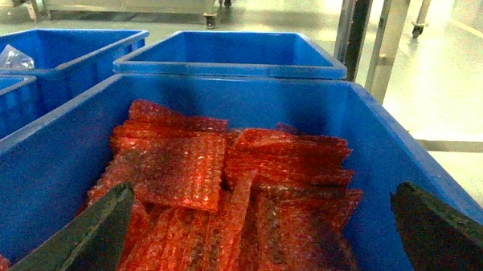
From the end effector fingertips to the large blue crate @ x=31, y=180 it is 259 millimeters.
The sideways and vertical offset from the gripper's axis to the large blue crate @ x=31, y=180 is 187 millimeters to the left and 118 millimeters down.
